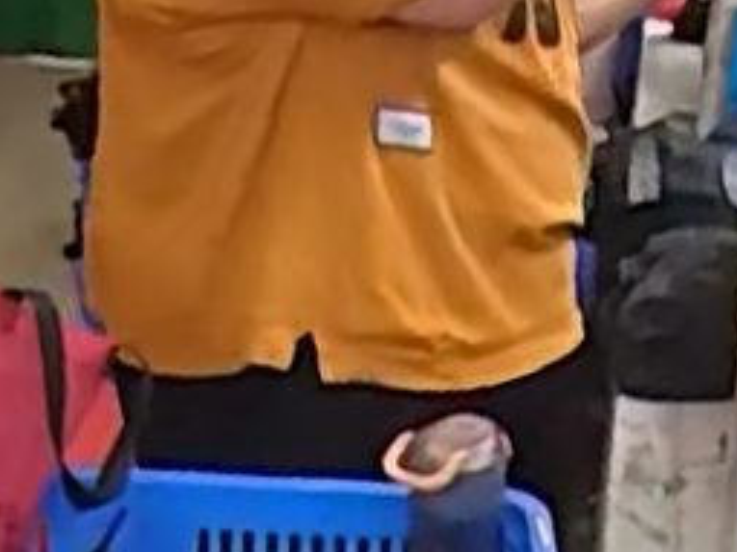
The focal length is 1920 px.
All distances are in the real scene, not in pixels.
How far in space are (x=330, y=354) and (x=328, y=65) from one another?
21.6cm

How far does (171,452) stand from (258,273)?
181 millimetres

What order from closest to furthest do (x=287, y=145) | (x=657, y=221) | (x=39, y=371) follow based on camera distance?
(x=39, y=371)
(x=287, y=145)
(x=657, y=221)

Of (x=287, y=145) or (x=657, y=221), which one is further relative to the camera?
(x=657, y=221)

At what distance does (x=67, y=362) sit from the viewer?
1.274 metres

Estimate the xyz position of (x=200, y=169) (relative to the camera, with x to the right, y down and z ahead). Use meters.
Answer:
(-0.131, -0.083, 1.512)

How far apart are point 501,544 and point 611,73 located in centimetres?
161.2

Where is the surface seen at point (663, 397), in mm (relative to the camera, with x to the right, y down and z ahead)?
(240, 98, 1548)

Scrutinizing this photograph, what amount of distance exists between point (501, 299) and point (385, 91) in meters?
0.239

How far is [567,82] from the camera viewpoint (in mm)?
1577

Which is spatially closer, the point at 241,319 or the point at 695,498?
the point at 695,498

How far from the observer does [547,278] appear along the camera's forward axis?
1.565m

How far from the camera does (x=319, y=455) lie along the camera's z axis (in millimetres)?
1396

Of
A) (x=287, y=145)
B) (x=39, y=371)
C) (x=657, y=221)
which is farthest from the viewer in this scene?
(x=657, y=221)

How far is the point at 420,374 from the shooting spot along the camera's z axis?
146.1 cm

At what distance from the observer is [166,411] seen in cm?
145.8

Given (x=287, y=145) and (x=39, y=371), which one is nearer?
(x=39, y=371)

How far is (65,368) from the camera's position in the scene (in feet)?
4.173

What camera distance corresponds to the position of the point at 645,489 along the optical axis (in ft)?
4.638

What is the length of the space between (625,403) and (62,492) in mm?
483

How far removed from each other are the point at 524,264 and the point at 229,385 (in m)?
0.266

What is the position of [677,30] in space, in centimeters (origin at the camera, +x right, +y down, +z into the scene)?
(45.4, -36.0, 282.3)

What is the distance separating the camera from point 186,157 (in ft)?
4.968
